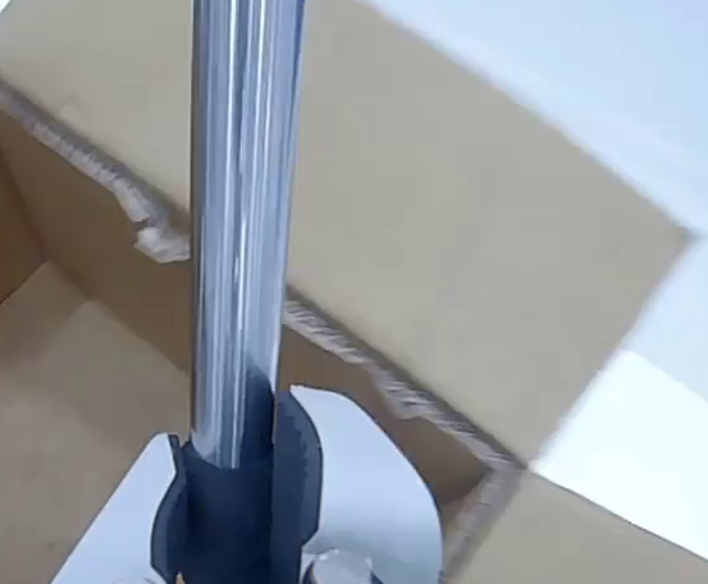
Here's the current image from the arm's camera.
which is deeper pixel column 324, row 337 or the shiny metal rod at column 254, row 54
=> pixel column 324, row 337
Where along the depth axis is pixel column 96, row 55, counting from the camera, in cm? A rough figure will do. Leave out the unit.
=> 29
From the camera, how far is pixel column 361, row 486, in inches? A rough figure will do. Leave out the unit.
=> 4
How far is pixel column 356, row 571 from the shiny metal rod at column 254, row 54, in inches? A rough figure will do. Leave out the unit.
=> 3
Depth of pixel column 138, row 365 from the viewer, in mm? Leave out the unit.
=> 386
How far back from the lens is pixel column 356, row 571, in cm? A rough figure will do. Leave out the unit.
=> 8
